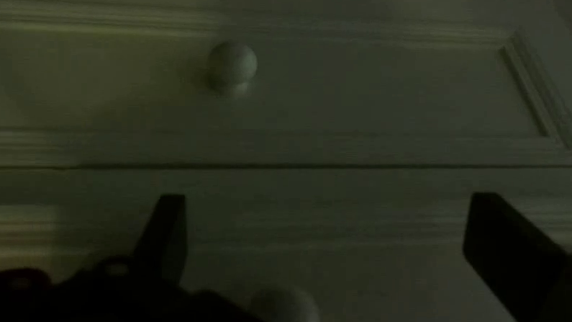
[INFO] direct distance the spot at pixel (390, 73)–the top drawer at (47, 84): 14.0 cm.
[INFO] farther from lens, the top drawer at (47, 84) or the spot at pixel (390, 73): The spot at pixel (390, 73).
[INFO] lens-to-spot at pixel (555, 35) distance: 27.0 cm.
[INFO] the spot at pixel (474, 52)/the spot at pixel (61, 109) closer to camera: The spot at pixel (61, 109).
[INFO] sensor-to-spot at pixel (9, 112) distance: 17.5 cm.
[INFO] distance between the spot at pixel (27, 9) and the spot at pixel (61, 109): 4.9 cm.
